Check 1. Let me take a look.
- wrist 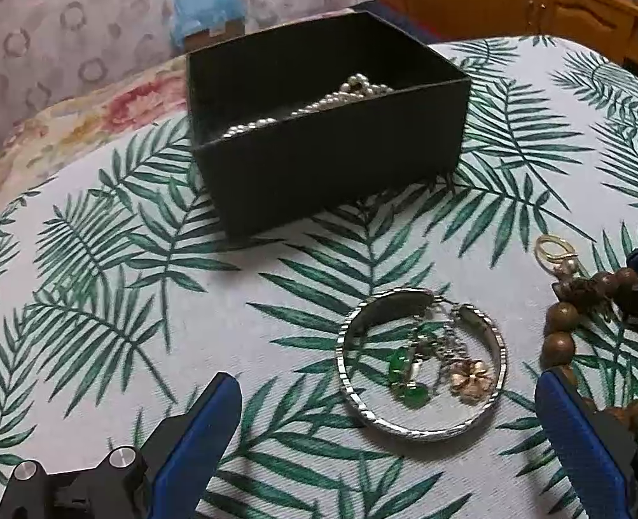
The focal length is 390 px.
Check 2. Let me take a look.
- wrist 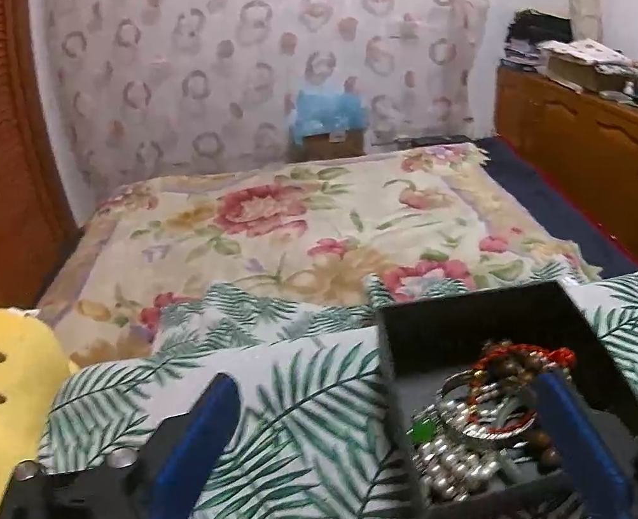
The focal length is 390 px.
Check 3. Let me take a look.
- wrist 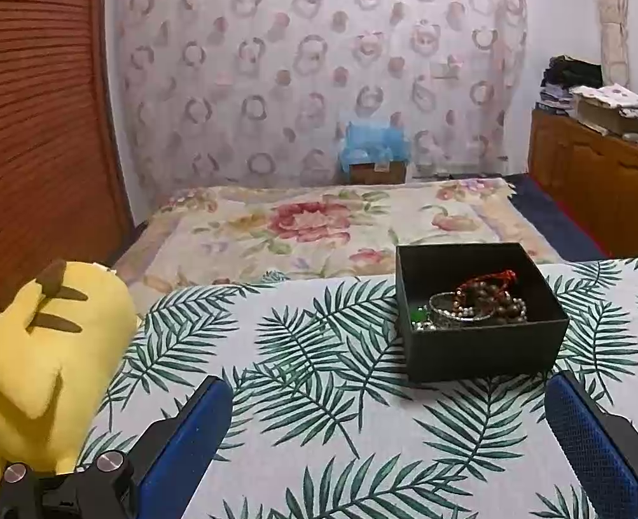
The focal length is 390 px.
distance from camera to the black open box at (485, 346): 26.6 cm
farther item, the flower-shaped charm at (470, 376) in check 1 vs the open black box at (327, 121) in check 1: the open black box
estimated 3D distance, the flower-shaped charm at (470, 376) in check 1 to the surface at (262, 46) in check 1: 22.7 cm
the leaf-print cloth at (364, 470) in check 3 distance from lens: 23.3 cm
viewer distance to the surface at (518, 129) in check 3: 205.7 cm
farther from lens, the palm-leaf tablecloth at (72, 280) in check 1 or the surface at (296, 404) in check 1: the palm-leaf tablecloth at (72, 280) in check 1
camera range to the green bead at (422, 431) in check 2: 19.1 cm
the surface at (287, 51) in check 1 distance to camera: 23.5 cm
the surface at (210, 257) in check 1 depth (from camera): 18.4 cm
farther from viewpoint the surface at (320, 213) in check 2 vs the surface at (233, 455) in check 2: the surface at (320, 213) in check 2
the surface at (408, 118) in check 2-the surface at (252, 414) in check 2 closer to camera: the surface at (252, 414) in check 2
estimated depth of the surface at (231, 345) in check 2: 58.5 cm
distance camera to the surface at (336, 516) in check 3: 20.5 cm
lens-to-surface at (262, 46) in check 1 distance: 22.9 cm
